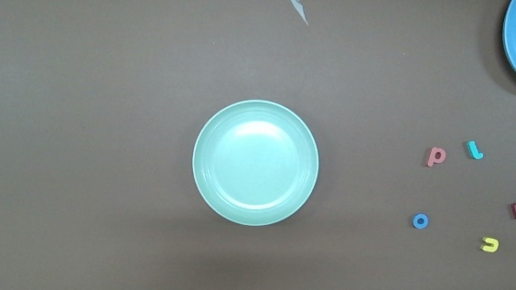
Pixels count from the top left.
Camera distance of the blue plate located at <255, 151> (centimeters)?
57 cm.
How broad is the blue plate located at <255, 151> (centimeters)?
20 cm.
